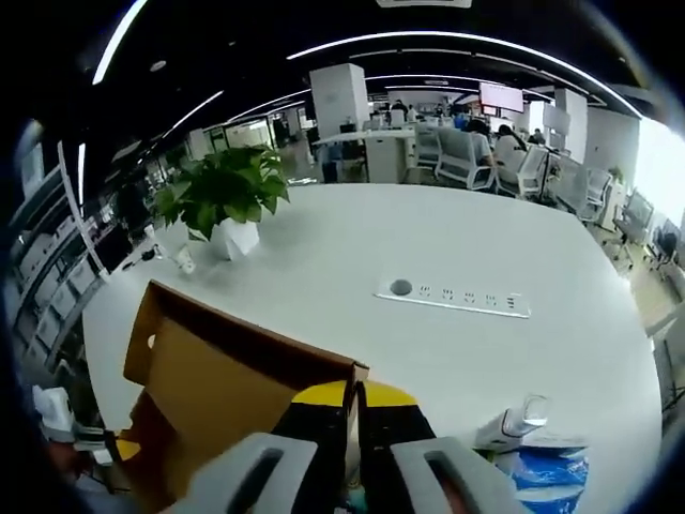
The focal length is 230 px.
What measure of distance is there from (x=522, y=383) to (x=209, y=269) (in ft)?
2.477

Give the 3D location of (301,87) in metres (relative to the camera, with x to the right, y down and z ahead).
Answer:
(-1.278, -4.606, 3.974)

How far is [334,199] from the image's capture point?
2.615 ft

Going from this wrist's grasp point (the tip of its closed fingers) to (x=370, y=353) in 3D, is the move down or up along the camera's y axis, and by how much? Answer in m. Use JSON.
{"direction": "down", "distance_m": 0.057}

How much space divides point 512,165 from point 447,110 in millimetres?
4103

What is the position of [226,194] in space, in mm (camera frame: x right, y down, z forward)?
(-298, -192, 445)

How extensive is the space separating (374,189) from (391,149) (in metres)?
2.220

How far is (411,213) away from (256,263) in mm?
458

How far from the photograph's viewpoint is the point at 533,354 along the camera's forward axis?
0.254 metres

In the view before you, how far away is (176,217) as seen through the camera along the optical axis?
1.392ft

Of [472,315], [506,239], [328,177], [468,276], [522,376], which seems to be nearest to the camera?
[522,376]

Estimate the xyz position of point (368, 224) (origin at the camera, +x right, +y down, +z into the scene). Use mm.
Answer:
(41, -143, 613)

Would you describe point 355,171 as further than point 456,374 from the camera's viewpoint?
Yes

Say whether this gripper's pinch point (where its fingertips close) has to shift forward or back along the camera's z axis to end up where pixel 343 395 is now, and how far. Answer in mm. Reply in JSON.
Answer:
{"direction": "back", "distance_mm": 39}

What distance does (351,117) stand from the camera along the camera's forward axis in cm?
403.4

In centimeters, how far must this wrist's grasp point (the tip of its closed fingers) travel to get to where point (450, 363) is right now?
20.9

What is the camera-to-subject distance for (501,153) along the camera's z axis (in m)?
1.715

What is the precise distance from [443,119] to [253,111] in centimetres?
479.7

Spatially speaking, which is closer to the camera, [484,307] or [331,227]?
[484,307]

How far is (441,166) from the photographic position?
2.061m

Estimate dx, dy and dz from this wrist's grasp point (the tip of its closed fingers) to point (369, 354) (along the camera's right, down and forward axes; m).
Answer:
(0.012, 0.059, 0.186)

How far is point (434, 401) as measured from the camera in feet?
0.805

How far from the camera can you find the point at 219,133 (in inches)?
170.19

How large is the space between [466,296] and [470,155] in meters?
1.953

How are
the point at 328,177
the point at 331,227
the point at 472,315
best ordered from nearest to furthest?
the point at 472,315 → the point at 331,227 → the point at 328,177

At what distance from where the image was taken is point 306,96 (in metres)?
4.202

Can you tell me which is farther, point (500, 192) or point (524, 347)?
point (500, 192)
